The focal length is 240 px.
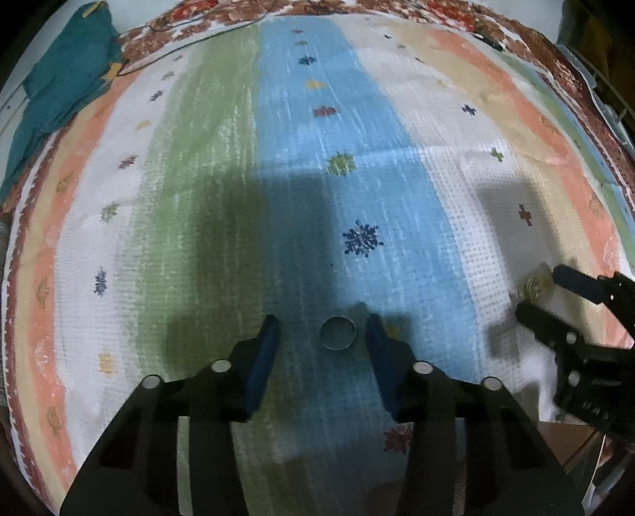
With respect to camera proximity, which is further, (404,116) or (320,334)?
(404,116)

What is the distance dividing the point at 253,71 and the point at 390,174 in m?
0.198

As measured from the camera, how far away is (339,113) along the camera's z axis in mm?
172

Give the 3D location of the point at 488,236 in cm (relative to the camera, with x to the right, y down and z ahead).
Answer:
(11.3, -1.7, 13.7)

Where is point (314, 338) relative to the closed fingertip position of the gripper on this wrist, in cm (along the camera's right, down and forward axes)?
(-0.4, 0.4, -1.0)

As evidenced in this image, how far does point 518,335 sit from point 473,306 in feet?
0.146

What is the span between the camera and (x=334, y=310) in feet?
0.414

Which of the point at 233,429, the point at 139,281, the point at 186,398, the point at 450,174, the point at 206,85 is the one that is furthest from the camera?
the point at 206,85

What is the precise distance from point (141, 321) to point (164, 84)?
0.295 metres

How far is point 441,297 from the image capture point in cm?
12.7

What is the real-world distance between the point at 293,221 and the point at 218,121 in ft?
0.412

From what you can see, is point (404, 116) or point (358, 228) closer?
point (358, 228)

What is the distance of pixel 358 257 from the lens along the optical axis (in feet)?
0.443

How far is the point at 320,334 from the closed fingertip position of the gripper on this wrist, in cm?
0.9

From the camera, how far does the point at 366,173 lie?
153 millimetres

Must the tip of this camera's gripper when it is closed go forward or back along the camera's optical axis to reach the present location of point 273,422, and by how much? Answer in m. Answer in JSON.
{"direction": "back", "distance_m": 0.027}

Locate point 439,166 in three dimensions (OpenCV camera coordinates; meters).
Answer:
(0.086, -0.070, 0.154)

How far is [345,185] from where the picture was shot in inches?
5.90

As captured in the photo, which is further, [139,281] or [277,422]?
[139,281]

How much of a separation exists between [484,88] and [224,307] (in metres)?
0.377

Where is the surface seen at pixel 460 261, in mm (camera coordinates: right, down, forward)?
(85, 0, 132)

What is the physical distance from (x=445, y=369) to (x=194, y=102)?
30.6 centimetres

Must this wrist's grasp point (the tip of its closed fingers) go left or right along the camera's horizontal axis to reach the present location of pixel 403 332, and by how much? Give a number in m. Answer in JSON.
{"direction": "right", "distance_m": 0.044}

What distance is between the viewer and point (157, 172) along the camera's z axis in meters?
0.155

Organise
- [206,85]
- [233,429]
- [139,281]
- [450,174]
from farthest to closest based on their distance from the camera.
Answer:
[206,85] → [450,174] → [139,281] → [233,429]

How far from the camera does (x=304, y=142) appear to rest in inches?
6.38

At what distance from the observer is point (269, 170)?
155 mm
